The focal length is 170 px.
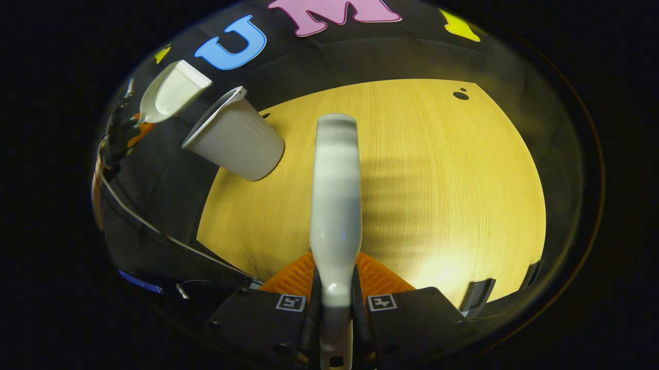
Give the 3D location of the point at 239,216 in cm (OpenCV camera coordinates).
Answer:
(-19.3, 6.6, 30.7)

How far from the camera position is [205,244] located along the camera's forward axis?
32.1 centimetres

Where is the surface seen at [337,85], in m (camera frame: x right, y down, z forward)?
(0.020, -0.344, 0.389)

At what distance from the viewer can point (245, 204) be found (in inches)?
12.39

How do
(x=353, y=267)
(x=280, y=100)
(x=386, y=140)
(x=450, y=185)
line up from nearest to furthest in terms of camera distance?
(x=353, y=267)
(x=450, y=185)
(x=386, y=140)
(x=280, y=100)

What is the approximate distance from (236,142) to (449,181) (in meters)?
0.339

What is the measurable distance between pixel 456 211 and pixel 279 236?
27.0 cm

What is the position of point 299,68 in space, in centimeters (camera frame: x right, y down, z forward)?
(-8.5, -37.8, 33.2)

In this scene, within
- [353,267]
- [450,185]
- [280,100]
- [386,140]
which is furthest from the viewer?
[280,100]

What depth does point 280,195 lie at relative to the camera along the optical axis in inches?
11.40

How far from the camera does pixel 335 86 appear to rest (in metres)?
0.396

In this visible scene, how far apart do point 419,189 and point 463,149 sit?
0.121m

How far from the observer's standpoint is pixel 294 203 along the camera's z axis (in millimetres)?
270

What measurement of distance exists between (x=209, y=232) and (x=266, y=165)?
26.4 cm

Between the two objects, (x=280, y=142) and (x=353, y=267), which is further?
(x=280, y=142)

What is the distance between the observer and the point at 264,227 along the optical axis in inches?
10.66

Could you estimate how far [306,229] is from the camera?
0.791 feet

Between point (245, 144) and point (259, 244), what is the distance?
0.201 metres

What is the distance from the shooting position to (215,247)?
301mm

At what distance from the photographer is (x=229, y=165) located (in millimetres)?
264

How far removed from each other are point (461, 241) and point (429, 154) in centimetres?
15.5

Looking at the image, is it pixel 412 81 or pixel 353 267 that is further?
pixel 412 81
